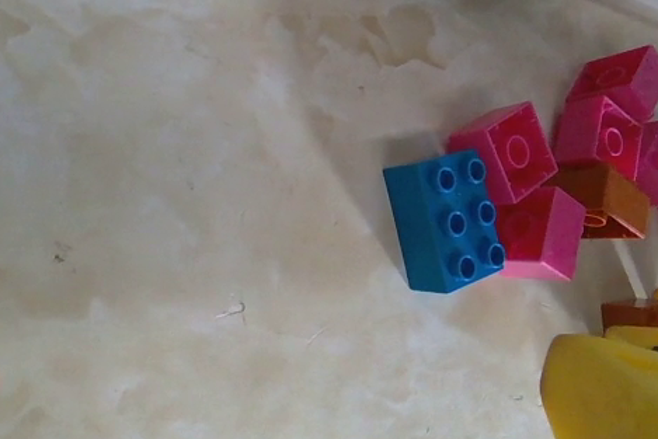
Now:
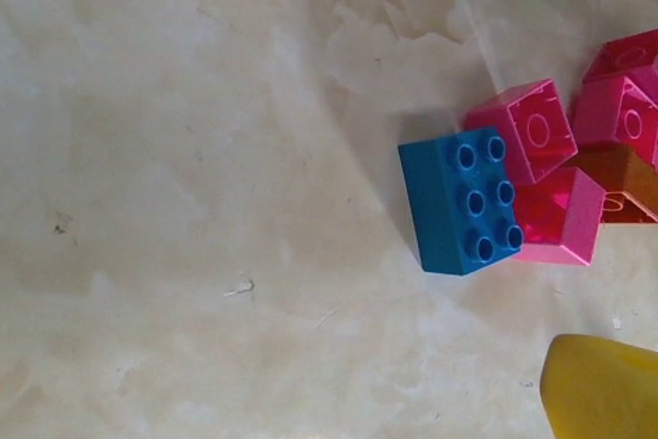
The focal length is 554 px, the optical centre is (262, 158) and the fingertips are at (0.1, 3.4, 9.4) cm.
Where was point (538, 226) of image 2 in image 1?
[519, 244]
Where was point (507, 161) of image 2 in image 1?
[487, 182]
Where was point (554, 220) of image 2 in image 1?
[535, 238]
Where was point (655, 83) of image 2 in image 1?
[634, 101]
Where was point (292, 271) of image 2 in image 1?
[281, 292]
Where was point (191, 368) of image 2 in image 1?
[185, 387]
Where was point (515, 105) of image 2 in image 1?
[494, 128]
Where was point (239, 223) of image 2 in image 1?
[229, 248]
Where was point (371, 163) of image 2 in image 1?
[356, 187]
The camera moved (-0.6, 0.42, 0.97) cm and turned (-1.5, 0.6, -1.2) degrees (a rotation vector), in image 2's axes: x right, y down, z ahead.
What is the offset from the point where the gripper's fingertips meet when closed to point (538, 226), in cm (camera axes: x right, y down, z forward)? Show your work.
Same point in image 1: (519, 244)
Lens distortion: small
With the camera's turn undone = (519, 244) rotated by (1.5, -0.6, 1.2) degrees = (509, 234)
Disparity in x = 509 - 538 = -29 px
Pixels from centre = 509 - 262 = 247 px
Depth = (focal length × move right - pixels from centre × move ahead) / disparity = (554 × (-0.6) - 247 × 0.97) / (-29) = (-332.4 - 239.59) / (-29) = -571.99 / (-29) = 19.7 cm
Right of the camera = (x - centre x) × depth / focal length = (538 - 262) × 19.7 / 554 = 9.8 cm
Down from the camera = (y - centre y) × depth / focal length = (226 - 158) × 19.7 / 554 = 2.4 cm
Offset = (right, down, depth) - fingertips = (9.8, 2.4, 19.7) - (0.1, 3.4, 9.4) = (9.7, -1.0, 10.3) cm
Would the fingertips close on that exact spot? no
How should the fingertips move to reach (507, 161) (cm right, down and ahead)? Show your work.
Same point in image 1: (487, 182)
Lens distortion: small
With the camera's turn undone = (487, 182) rotated by (1.5, -0.6, 1.2) degrees = (480, 172)
Disparity in x = 480 - 507 = -27 px
Pixels from centre = 480 - 262 = 218 px
Depth = (focal length × move right - pixels from centre × move ahead) / disparity = (554 × (-0.6) - 218 × 0.97) / (-27) = (-332.4 - 211.46) / (-27) = -543.86 / (-27) = 20.1 cm
Right of the camera = (x - centre x) × depth / focal length = (507 - 262) × 20.1 / 554 = 8.9 cm
Down from the camera = (y - centre y) × depth / focal length = (161 - 158) × 20.1 / 554 = 0.1 cm
Offset = (right, down, depth) - fingertips = (8.9, 0.1, 20.1) - (0.1, 3.4, 9.4) = (8.8, -3.3, 10.7) cm
Would the fingertips close on that exact spot? no
